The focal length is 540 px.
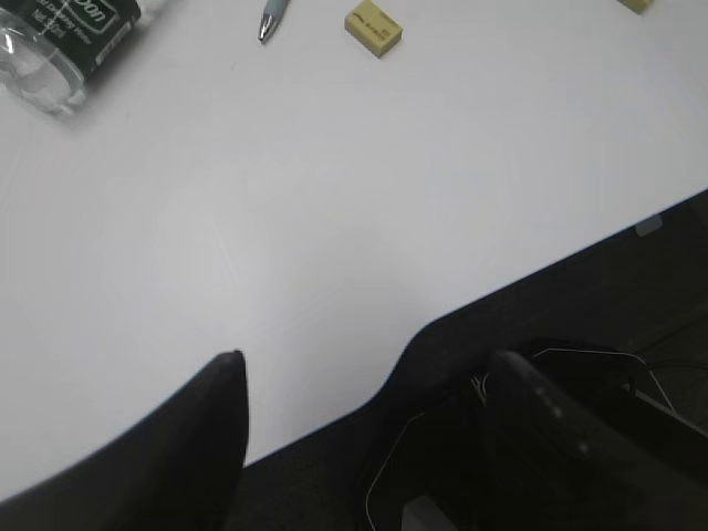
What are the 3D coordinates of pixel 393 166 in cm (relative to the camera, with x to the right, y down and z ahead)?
(2.4, -4.8, 33.2)

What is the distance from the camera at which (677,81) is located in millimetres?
357

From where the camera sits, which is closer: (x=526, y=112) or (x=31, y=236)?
(x=31, y=236)

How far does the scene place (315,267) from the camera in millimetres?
313

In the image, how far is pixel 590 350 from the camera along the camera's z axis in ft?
3.033

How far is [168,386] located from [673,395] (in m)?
1.029

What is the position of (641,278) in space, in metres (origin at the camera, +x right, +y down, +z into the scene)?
(0.564, 0.065, 1.080)

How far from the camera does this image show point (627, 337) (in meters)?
1.048

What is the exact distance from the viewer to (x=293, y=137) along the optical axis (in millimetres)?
333

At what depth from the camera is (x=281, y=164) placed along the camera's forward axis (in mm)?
328

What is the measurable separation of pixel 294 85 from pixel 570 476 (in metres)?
0.303

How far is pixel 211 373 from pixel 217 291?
0.682 ft

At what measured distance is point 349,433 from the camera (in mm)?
976

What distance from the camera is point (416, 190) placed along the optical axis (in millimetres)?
328

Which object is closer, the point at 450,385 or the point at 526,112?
the point at 526,112

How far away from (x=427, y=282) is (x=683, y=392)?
3.116ft

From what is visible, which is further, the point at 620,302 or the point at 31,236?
the point at 620,302

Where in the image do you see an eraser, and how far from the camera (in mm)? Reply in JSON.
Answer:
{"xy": [373, 28], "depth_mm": 344}
